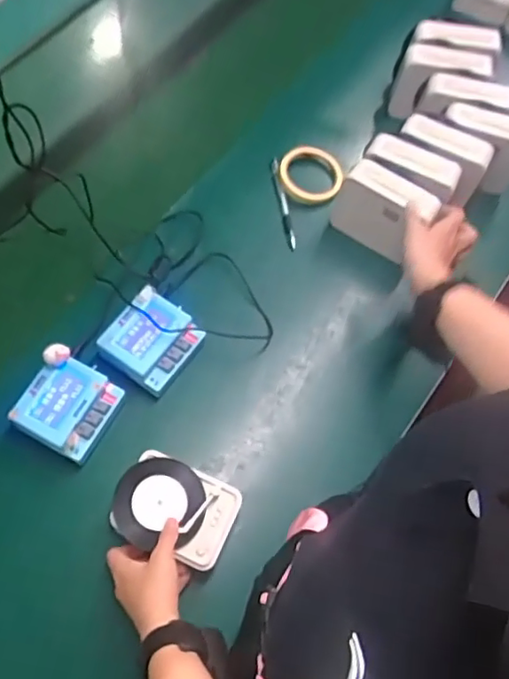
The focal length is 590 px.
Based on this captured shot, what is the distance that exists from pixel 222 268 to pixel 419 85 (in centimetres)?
40.8

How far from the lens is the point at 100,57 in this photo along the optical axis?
1.201 meters

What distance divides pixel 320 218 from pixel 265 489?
1.322 feet

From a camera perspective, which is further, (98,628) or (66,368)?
(98,628)

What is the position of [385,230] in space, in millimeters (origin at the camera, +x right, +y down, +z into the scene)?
(173, -144, 822)

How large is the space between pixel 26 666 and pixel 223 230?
0.689 m

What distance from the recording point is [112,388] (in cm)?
69.4

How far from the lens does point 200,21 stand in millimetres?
1135

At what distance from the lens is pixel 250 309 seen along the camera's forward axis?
0.792 m

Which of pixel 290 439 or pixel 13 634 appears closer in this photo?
pixel 290 439

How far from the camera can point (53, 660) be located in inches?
31.79

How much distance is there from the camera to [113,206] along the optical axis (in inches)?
39.53

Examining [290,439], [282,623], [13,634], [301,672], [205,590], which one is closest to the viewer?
[301,672]

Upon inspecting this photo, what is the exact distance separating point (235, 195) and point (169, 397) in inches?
12.14

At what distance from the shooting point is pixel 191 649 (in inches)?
18.99

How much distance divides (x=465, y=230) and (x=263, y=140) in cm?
34.0

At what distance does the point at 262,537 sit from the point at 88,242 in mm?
430

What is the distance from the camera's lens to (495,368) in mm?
601

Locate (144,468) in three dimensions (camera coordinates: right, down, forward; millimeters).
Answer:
(-124, 145, 637)

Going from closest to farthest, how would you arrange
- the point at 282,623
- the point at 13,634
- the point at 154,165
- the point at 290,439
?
the point at 282,623 < the point at 290,439 < the point at 13,634 < the point at 154,165

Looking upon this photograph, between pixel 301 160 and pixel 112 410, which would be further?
pixel 301 160

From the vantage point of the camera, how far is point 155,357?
27.82 inches

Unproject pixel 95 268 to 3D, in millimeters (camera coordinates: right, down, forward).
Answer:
(-212, -94, 768)
